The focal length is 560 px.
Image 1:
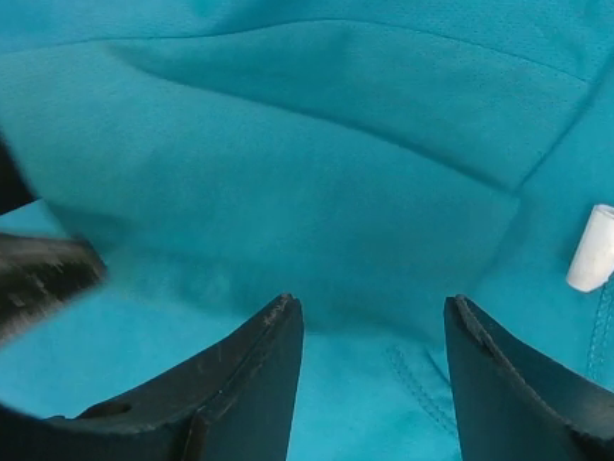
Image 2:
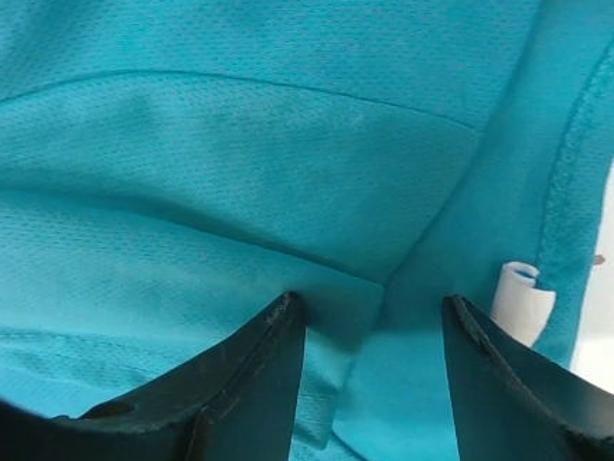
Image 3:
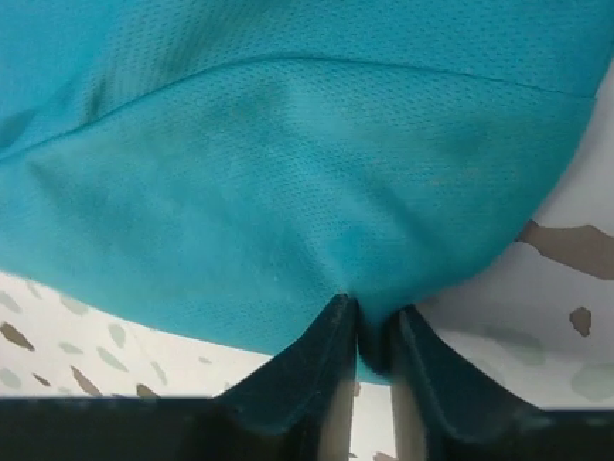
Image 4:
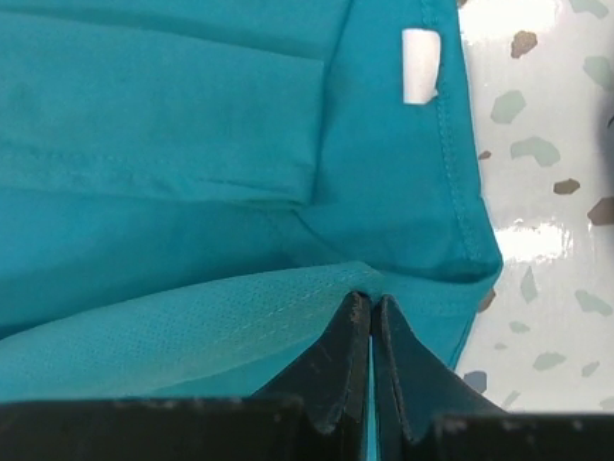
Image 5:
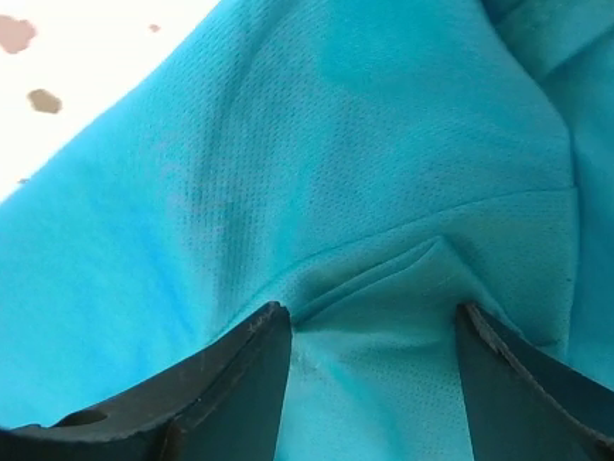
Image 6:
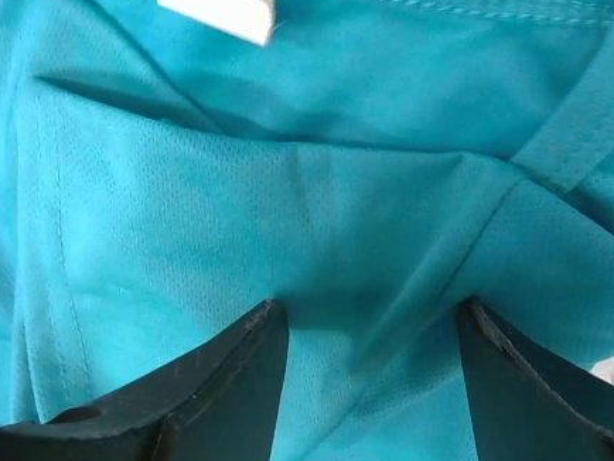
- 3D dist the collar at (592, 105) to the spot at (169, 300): 11.8 cm.
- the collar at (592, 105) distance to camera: 10.8 cm.
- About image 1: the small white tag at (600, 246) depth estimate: 16.0 cm.
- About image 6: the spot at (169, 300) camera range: 15.9 cm.
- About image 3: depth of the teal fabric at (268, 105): 12.9 cm.
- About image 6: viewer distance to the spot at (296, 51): 12.7 cm.
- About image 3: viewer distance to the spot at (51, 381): 28.2 cm.
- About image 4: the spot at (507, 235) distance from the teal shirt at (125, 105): 15.2 cm.
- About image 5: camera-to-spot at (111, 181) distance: 15.7 cm.
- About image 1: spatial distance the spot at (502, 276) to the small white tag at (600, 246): 3.5 cm.
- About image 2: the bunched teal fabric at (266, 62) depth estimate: 12.2 cm.
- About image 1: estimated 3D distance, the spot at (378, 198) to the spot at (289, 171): 3.2 cm.
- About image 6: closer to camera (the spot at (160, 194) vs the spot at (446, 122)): The spot at (446, 122).
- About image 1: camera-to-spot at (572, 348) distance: 18.3 cm.
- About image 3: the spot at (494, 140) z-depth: 10.8 cm.
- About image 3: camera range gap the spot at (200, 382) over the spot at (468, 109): 11.1 cm.
